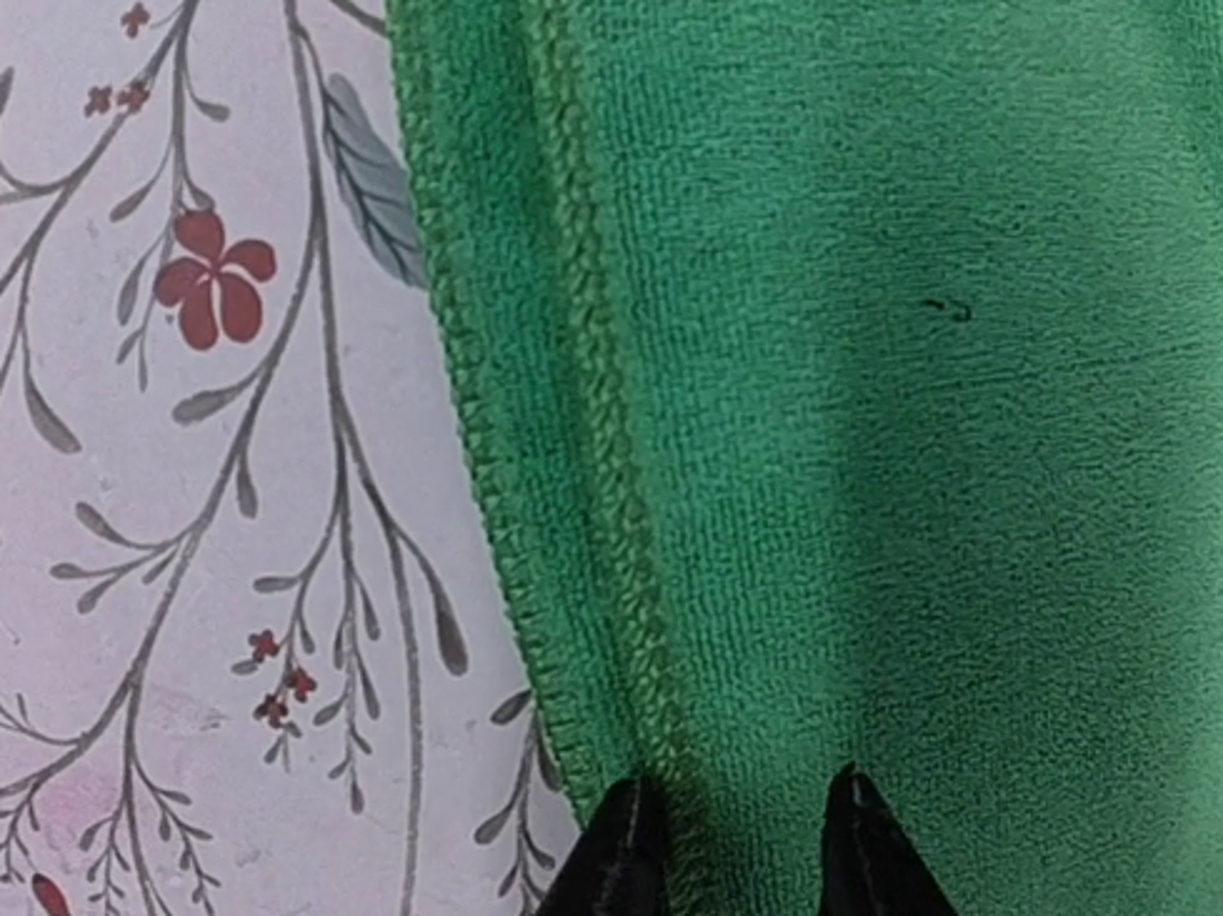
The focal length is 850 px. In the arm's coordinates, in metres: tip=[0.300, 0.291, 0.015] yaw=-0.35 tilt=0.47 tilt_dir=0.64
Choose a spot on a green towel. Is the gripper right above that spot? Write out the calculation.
Green towel: at (894, 166)
Where the gripper would land: (733, 799)
Gap right in the image ~ 0.022 m
Gap up in the image ~ 0.076 m
Image right, in the arm's axes = (cos(yaw), sin(yaw)) = (cos(-0.35), sin(-0.35)) = (0.939, -0.343)
Image up, in the arm's axes = (-sin(yaw), cos(yaw)) = (0.343, 0.939)
Move = gap right * image right + gap up * image up = 0.022 * (0.939, -0.343) + 0.076 * (0.343, 0.939) = (0.047, 0.064) m
Goal = tip + move = (0.300, 0.291) + (0.047, 0.064) = (0.347, 0.355) m
Distance to move = sqrt(0.047**2 + 0.064**2) = 0.079 m
Lined up (within 0.02 m)? 0.079 >= 0.02, so no
